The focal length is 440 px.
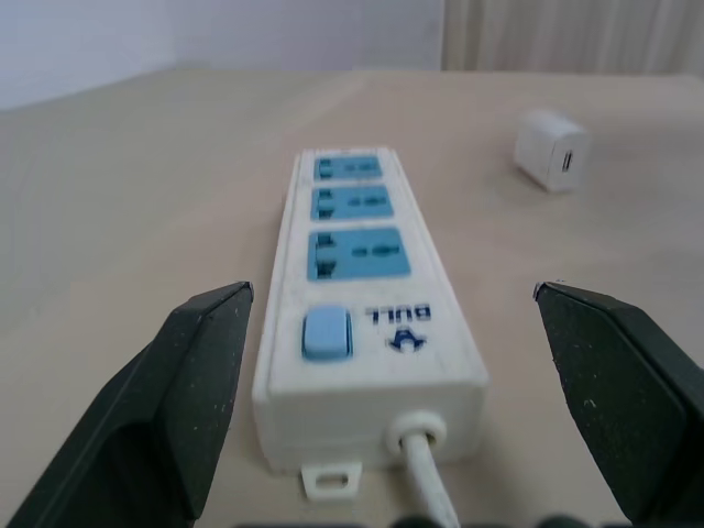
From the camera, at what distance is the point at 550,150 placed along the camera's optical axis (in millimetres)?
245

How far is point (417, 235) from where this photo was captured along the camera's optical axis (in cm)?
15.6

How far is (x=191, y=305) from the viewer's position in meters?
0.08

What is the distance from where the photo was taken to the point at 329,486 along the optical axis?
0.368 feet

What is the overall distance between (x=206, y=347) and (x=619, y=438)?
72 millimetres

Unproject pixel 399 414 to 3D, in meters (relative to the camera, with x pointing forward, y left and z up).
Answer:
(0.103, -0.011, -0.035)

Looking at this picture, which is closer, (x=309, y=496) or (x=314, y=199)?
(x=309, y=496)

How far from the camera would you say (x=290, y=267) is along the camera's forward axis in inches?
5.56

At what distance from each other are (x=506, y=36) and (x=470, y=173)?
40.61 inches

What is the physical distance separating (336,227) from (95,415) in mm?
112

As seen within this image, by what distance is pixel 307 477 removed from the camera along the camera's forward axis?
11.2cm

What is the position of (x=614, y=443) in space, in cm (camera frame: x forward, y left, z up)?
(7.4, -4.5, -3.1)

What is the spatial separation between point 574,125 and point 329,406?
22.5 centimetres

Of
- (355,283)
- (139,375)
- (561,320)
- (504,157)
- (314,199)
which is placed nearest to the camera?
(139,375)

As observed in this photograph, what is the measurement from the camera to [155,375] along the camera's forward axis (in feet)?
0.21

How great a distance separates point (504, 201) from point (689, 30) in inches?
48.97

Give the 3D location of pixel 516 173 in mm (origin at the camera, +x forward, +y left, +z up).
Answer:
(284, -107, 61)

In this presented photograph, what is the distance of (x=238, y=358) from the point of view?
3.88 inches

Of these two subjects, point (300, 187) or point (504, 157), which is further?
point (504, 157)

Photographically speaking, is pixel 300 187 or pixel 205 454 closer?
pixel 205 454

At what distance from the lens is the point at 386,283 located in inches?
5.16

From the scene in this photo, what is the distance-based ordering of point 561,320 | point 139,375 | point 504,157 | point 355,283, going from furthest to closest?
point 504,157 > point 355,283 > point 561,320 > point 139,375

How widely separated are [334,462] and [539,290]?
68 mm
